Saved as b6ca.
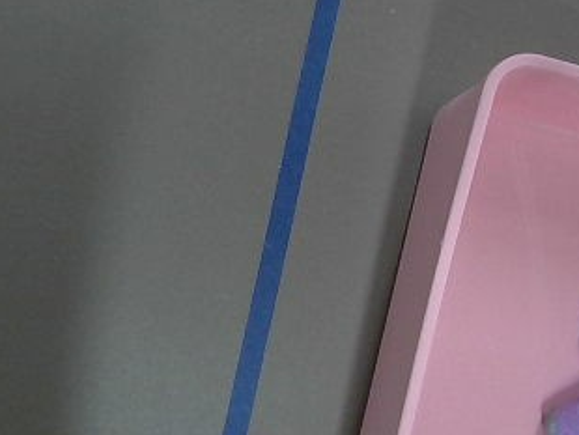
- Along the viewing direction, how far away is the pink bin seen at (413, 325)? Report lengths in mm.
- 295 mm
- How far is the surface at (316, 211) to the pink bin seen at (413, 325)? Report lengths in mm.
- 91 mm
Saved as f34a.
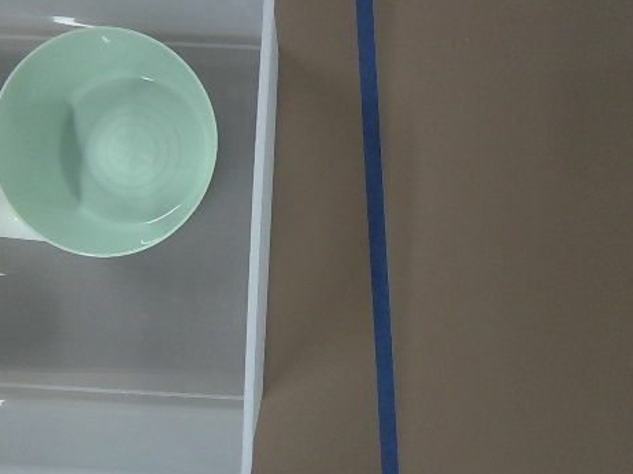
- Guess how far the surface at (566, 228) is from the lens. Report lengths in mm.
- 366 mm
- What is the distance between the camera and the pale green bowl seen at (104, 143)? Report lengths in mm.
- 376 mm
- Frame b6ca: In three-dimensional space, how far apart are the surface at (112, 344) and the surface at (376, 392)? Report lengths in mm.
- 111 mm
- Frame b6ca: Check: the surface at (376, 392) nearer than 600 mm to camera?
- yes
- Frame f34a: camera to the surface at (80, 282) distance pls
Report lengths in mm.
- 380 mm
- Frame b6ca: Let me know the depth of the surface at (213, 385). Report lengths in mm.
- 374 mm
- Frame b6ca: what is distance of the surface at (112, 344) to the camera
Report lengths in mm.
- 370 mm
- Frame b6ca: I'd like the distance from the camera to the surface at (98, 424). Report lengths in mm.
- 372 mm
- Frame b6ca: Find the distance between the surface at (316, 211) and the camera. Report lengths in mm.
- 371 mm
